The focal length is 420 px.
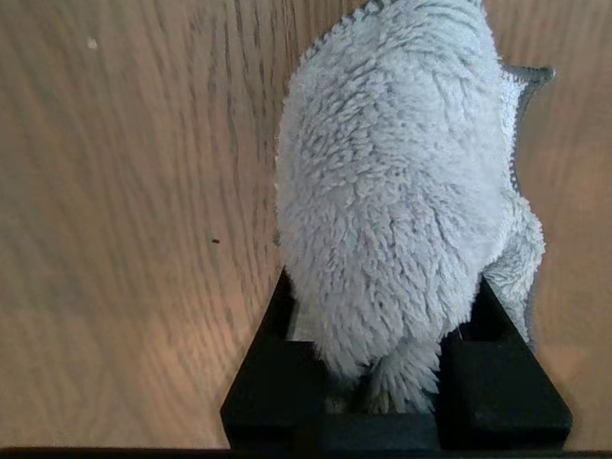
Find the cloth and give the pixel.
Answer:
[394,210]

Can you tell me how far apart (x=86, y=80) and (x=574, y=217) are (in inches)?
9.12

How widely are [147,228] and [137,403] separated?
5.53 inches

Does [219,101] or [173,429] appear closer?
[219,101]

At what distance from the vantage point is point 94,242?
0.700 ft

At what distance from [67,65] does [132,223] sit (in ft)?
0.238

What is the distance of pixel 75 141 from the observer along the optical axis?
186mm

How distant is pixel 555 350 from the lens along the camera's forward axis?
25.5cm

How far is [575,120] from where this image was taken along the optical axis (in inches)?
6.93

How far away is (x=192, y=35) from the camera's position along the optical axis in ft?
0.532

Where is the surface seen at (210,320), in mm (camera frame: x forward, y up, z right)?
(243, -53, -54)

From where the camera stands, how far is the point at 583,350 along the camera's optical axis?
10.09 inches

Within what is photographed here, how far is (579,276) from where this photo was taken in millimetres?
224

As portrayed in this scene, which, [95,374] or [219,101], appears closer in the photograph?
[219,101]

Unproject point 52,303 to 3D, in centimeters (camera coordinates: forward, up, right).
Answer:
(23.4, -4.0, -13.6)

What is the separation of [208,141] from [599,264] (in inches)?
8.49

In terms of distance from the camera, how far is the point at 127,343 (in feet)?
0.824

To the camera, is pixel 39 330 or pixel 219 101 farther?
pixel 39 330
